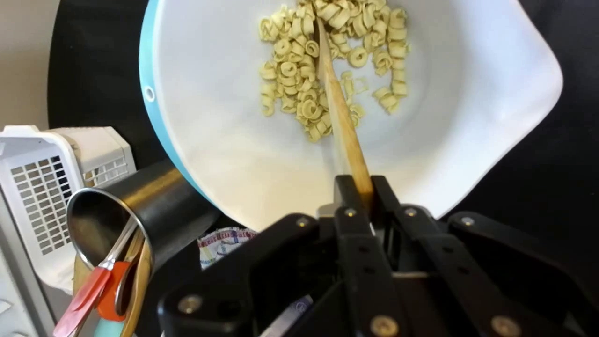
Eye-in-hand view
Need the closer of the white basket seen at (103, 147) and point (233, 128) to the camera. Answer in a sentence.
Point (233, 128) is in front.
depth from camera for the metal canister seen at (159, 206)
Roughly is fine. Tell me briefly.
Approximately 43 centimeters.
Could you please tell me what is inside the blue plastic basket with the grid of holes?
The basket is white, not blue.
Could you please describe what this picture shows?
A black gripper holds a wooden utensil in a white bowl of small, curled, pale yellow pieces, with a metal container of utensils and a plastic basket to the left.
How far from the camera would you say the white bowl seen at (220, 122) is? Roughly is fine. Tell me briefly.
36 centimeters, roughly.
